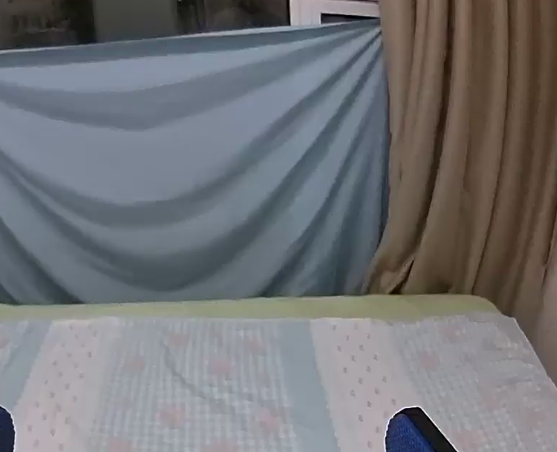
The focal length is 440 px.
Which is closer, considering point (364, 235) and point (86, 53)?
point (86, 53)

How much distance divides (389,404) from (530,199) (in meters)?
0.586

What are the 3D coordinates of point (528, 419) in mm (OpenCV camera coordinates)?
(525, 357, 732)

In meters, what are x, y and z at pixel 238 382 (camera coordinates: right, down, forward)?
(-0.072, 0.300, 0.814)

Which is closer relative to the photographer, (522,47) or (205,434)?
(205,434)

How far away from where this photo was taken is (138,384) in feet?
2.561

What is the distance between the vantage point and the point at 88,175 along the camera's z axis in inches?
40.72

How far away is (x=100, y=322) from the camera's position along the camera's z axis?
0.954 m

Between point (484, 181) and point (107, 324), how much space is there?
0.922m

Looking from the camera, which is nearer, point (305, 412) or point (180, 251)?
point (305, 412)

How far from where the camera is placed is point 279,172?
1101 millimetres

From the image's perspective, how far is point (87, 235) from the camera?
3.566ft

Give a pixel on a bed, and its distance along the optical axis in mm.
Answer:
(174,376), 813 mm

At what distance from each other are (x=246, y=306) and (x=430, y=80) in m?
0.664

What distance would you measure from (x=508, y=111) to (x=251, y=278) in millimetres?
797

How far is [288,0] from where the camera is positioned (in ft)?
3.352

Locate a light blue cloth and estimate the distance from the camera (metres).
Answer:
(152, 167), 1.054 metres

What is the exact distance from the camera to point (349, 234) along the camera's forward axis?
47.58 inches

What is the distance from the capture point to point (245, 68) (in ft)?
3.267
